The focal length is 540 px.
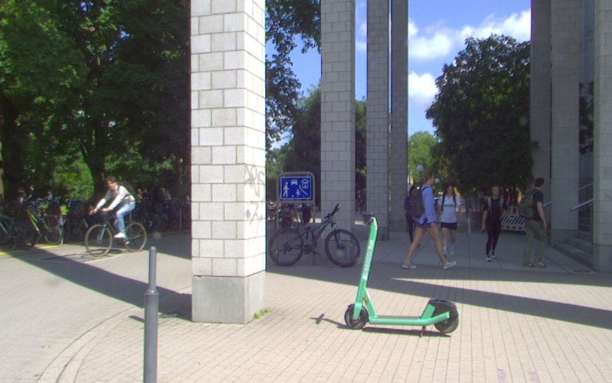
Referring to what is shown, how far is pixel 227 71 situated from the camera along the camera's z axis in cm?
598

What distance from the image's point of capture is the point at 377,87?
54.1 ft

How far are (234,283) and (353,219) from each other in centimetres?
577

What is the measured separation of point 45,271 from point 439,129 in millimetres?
22491

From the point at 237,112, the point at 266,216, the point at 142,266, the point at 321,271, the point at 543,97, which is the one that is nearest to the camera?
the point at 237,112

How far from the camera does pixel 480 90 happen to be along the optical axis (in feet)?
71.6

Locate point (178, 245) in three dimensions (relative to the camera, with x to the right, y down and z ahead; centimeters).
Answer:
(-344, 140, 1457)

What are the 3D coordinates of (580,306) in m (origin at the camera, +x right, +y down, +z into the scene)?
(3.37, 1.35, 6.46)

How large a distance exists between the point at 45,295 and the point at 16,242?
24.2 feet

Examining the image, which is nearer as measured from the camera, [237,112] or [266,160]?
[237,112]

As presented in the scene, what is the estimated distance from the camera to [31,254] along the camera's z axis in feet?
39.5

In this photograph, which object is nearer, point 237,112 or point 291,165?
point 237,112

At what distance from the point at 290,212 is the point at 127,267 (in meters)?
11.1

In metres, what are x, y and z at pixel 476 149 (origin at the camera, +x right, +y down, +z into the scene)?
(7.04, -1.67, 21.95)

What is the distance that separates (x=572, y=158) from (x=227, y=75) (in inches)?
482

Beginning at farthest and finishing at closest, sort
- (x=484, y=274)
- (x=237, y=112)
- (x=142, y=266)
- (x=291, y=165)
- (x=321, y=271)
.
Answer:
(x=291, y=165), (x=142, y=266), (x=321, y=271), (x=484, y=274), (x=237, y=112)

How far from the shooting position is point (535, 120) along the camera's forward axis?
20178mm

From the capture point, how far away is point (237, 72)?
19.5 feet

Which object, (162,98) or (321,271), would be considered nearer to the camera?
(321,271)

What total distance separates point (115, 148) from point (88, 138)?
88cm

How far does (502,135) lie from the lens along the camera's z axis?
21.8 meters

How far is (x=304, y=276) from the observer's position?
9180 mm

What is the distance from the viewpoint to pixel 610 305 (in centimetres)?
649
